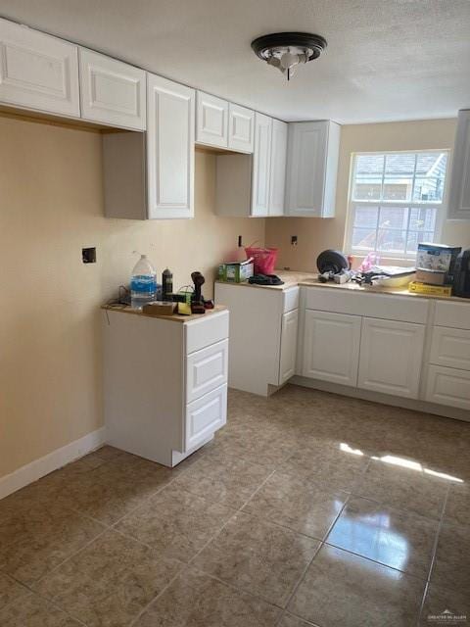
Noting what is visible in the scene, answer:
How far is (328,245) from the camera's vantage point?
4.59 meters

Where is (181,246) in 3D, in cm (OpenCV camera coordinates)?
(-40, -51, 366)

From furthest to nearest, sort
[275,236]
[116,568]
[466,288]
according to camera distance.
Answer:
[275,236], [466,288], [116,568]

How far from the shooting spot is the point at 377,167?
14.1 feet

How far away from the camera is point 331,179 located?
4309 millimetres

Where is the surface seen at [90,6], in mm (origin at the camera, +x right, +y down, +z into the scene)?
(-545, -1157, 1824)

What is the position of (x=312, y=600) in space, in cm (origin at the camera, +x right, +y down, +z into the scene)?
(31, 114, 193)

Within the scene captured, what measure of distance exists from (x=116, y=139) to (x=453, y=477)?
279 centimetres

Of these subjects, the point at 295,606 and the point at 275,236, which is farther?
the point at 275,236

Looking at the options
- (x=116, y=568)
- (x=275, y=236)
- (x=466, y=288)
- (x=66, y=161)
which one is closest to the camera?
(x=116, y=568)

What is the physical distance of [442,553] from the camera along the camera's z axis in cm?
222

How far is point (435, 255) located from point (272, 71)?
1.88 meters

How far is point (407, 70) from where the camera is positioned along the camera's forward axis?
2.50m

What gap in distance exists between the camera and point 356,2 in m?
1.72

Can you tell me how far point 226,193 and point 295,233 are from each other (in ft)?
3.48

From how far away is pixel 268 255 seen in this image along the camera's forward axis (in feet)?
13.7

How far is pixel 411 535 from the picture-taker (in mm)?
2334

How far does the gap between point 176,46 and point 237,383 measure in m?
2.64

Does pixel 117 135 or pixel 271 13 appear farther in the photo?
pixel 117 135

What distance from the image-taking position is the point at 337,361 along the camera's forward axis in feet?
13.1

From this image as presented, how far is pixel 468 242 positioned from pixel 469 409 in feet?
4.42

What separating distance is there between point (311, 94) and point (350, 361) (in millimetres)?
2032

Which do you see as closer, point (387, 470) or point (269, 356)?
point (387, 470)
